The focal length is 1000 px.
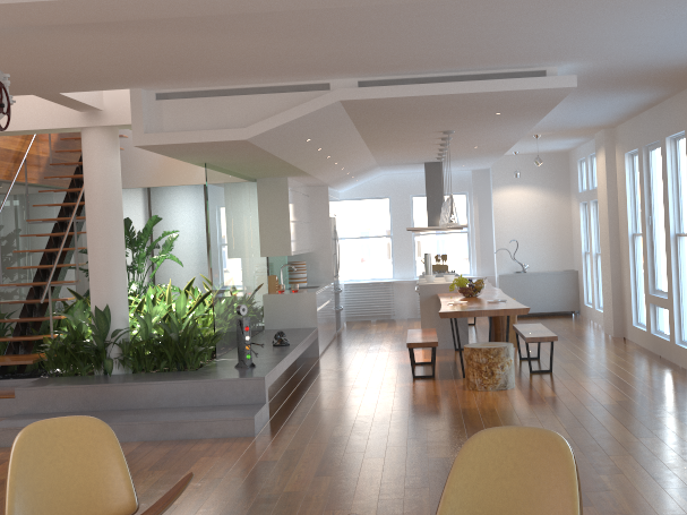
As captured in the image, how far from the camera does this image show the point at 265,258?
514 inches

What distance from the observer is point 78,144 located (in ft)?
42.8

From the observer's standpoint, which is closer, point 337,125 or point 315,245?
point 337,125

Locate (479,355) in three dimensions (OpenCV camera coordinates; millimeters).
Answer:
(1249, 904, 9192)

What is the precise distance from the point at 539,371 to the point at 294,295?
11.9 ft

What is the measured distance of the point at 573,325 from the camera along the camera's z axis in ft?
48.5

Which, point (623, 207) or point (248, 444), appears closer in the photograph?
point (248, 444)

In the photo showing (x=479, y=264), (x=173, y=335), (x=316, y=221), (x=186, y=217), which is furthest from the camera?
(x=479, y=264)

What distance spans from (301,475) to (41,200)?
6891 mm

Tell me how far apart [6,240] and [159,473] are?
17.1 ft

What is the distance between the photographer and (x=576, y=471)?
355 cm

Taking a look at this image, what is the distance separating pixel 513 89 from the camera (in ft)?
24.8

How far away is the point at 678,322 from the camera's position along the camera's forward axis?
1025 cm

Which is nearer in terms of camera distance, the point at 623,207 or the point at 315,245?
the point at 623,207

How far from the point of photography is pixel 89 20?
5.04 m

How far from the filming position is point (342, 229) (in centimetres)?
1777

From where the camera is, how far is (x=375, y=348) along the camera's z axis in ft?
43.4

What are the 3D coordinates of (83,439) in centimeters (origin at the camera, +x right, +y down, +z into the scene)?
(-116, 81, 453)

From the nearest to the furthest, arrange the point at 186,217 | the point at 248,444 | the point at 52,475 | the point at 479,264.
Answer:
the point at 52,475 → the point at 248,444 → the point at 186,217 → the point at 479,264

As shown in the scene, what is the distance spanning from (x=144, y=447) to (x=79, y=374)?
213 cm

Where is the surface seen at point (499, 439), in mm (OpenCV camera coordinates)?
(586, 683, 3753)

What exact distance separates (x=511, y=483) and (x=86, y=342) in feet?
19.6

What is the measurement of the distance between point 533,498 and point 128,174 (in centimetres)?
1051
